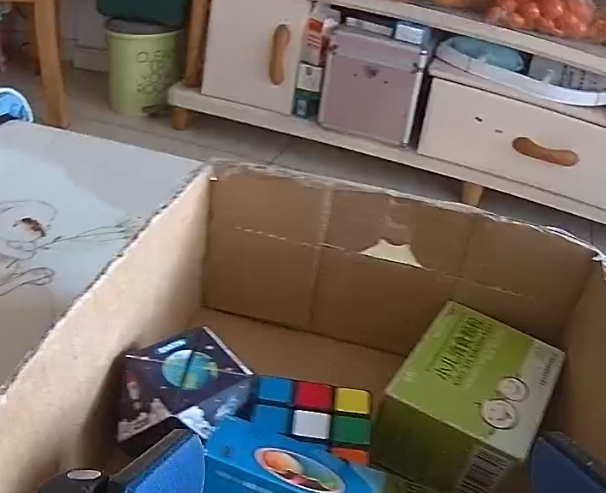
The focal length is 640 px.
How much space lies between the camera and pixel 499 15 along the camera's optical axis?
110.8 centimetres

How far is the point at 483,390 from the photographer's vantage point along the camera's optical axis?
0.269 metres

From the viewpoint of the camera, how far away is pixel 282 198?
321 mm

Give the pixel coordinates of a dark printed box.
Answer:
[181, 383]

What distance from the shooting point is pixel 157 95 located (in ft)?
4.895

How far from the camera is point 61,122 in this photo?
1.427m

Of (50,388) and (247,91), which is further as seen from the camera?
(247,91)

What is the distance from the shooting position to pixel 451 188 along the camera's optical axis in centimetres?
136.3

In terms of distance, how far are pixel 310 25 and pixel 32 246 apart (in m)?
0.967

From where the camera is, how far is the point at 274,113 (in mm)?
1367

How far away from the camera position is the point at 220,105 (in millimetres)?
1401

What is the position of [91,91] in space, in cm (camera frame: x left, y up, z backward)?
(56.3, 41.2, -161.0)

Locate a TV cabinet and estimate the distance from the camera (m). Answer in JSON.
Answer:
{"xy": [536, 148], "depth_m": 1.187}

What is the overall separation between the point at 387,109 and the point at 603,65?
0.435 metres

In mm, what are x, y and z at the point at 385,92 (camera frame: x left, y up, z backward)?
(-157, 305, -1244)

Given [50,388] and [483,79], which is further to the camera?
[483,79]

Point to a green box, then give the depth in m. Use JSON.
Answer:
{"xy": [467, 396], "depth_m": 0.266}

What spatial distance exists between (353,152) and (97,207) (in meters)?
1.013

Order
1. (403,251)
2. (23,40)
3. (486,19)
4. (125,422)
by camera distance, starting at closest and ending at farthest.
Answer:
(125,422), (403,251), (486,19), (23,40)

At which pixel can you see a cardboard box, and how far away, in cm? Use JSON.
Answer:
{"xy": [66, 345], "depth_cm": 21.1}

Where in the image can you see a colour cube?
[314,409]

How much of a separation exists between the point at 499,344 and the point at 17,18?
5.970 feet
